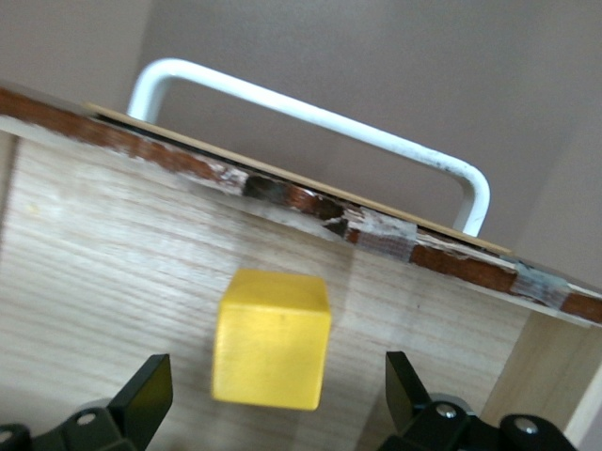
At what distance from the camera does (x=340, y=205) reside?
0.139m

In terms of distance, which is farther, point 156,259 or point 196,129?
point 196,129

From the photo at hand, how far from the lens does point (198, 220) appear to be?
19.7 centimetres

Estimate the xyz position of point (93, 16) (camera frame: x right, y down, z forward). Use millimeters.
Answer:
(-161, -162, 276)

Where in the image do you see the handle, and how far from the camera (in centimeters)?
[310,116], 15.6 centimeters

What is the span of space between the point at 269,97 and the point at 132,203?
0.097 meters

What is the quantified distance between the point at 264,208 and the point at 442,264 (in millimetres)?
72

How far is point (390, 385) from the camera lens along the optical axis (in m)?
0.140

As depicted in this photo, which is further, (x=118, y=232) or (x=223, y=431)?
(x=223, y=431)

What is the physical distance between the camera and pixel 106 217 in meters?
0.196

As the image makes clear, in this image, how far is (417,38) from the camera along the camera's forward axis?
0.280 meters

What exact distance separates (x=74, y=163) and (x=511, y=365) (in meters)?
0.270

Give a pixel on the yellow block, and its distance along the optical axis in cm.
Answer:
[271,339], 15.5 cm

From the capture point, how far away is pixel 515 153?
0.301 meters

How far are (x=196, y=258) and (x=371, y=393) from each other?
5.17 inches

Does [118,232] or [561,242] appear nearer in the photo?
[118,232]

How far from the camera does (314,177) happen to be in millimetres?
306

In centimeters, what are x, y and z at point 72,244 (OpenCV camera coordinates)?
(-12.6, 1.0, 19.8)

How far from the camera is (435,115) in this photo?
29.4 cm
